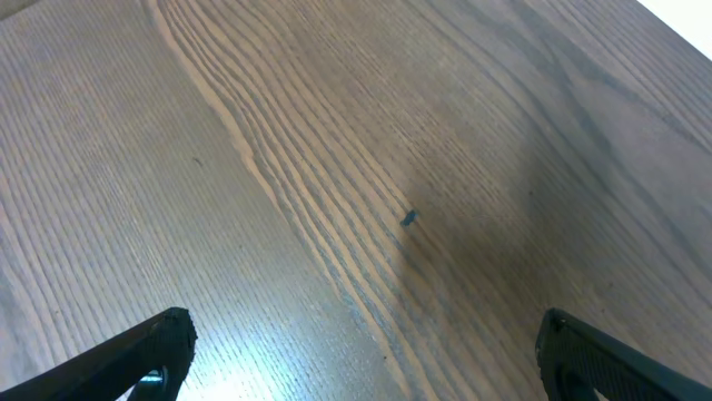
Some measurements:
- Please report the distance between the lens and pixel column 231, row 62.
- 0.312 meters.
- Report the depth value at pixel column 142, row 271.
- 0.260 meters.
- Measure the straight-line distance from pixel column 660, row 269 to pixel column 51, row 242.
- 0.445 meters.
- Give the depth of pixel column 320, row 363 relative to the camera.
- 0.241 meters.
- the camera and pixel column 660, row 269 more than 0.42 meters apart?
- No.
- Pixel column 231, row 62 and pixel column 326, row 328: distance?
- 0.234 meters.
